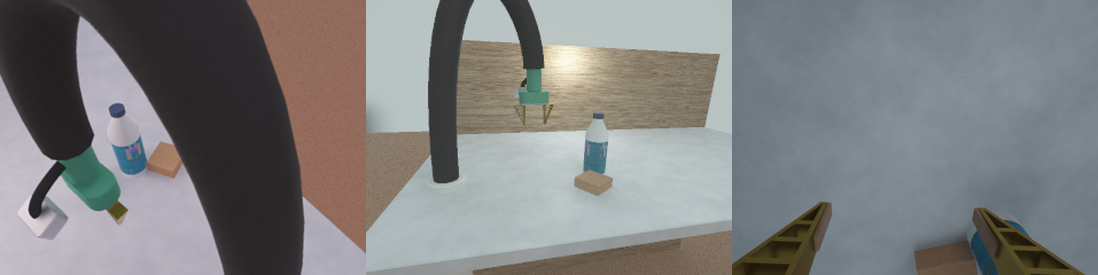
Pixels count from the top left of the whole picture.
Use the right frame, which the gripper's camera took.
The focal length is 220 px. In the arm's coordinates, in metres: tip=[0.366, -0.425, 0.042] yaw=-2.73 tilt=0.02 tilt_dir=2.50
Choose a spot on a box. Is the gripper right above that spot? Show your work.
Box: pixel (945, 260)
Going straight down, the gripper lands at: (894, 120)
Error right in the picture ≈ 0.068 m
Error up in the picture ≈ -0.164 m
Picture right, in the arm's axes = (cos(yaw), sin(yaw)) = (cos(-2.73), sin(-2.73)) = (-0.916, -0.400)
Picture up, in the arm's axes = (-sin(yaw), cos(yaw)) = (0.400, -0.916)
Move = error right × picture right + error up × picture up = 0.068 × (-0.916, -0.400) + (-0.164) × (0.400, -0.916) = (-0.128, 0.123) m
Target = tip + move = (0.366, -0.425) + (-0.128, 0.123) = (0.238, -0.302) m
Distance to move = √((-0.128)² + 0.123²) = 0.178 m
Lined up (within 0.02 m)? 0.178 ≥ 0.02, so no
